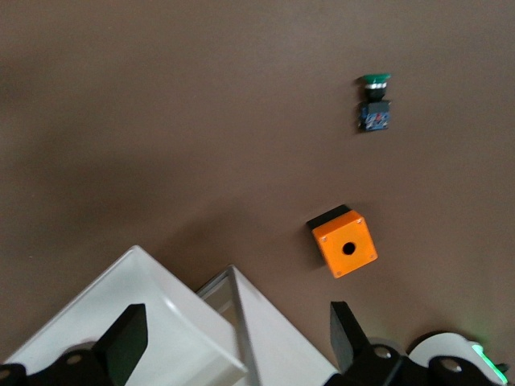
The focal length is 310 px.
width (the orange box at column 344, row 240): 8 centimeters
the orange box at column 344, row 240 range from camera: 46 centimeters
